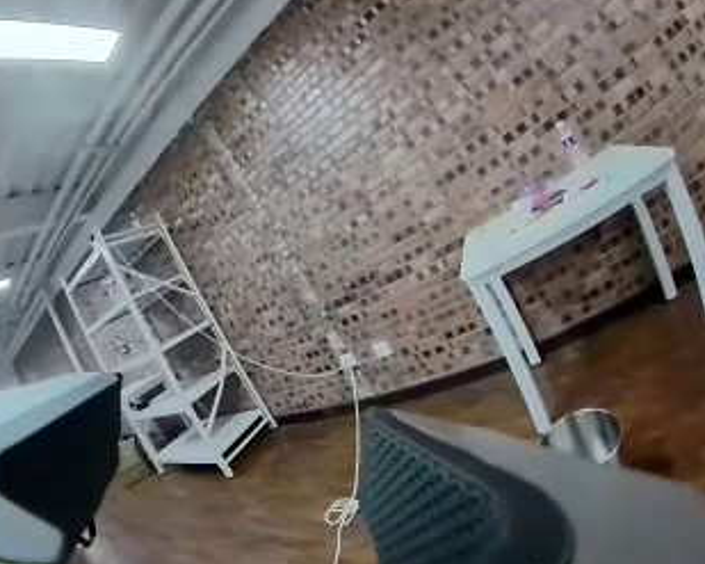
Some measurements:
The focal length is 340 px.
> Please report the distance between the lens and point (103, 188). Answer in a sentence.
The camera is 2.60 m from point (103, 188).
> Please report the distance between the lens and point (30, 176). Answer in a sentence.
The camera is 2.09 m from point (30, 176).
> Please report the distance between the lens and point (480, 448). Answer in a sentence.
The camera is 0.07 m from point (480, 448).
> Please report the distance between the lens and point (163, 361). Answer in a sentence.
The camera is 2.05 m from point (163, 361).
> Please report the distance between the lens and point (395, 373). Answer in a sentence.
The camera is 2.17 m from point (395, 373).
> Please report the distance between the lens and point (379, 464). Answer in a sentence.
The camera is 0.09 m from point (379, 464).
